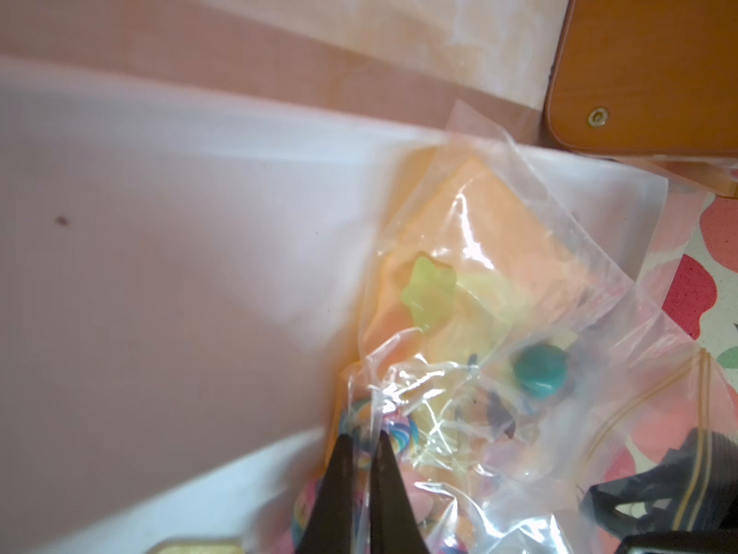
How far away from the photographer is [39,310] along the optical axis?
0.049m

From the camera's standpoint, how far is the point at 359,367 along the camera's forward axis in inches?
4.04

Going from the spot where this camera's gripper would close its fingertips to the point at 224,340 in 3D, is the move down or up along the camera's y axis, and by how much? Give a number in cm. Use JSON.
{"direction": "up", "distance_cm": 3.5}

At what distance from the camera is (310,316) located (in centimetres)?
8.4

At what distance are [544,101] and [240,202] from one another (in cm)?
13.0

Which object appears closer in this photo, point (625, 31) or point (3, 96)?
point (3, 96)

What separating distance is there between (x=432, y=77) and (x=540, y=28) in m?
0.061

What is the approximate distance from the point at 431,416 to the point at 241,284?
0.091m

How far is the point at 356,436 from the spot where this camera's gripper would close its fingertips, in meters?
0.003

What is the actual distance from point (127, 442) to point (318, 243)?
5.8cm

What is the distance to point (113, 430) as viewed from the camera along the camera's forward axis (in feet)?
0.204

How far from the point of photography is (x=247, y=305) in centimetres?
7.2

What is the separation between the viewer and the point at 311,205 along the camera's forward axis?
0.073 meters

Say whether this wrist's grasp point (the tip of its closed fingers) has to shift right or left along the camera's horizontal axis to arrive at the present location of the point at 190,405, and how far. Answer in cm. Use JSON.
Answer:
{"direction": "left", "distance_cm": 3.7}

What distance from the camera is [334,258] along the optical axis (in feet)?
0.270

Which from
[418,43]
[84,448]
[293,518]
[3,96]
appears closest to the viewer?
[3,96]

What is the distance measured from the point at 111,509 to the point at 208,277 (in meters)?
0.053

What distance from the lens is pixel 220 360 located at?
0.236 ft

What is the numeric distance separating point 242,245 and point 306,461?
72 mm

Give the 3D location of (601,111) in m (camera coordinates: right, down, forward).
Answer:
(0.085, -0.057, 0.116)

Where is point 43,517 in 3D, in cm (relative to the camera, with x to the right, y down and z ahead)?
(-6.5, 4.4, 5.9)

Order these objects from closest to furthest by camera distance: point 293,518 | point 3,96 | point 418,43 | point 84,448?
point 3,96 → point 84,448 → point 418,43 → point 293,518

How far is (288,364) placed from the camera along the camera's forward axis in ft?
0.278

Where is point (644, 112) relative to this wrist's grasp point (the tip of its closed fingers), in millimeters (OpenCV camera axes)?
(97, -101, 12)

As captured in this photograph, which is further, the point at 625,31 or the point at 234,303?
the point at 625,31

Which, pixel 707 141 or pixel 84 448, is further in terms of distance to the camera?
pixel 707 141

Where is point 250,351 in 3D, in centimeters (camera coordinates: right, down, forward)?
(-3.0, 1.7, 7.6)
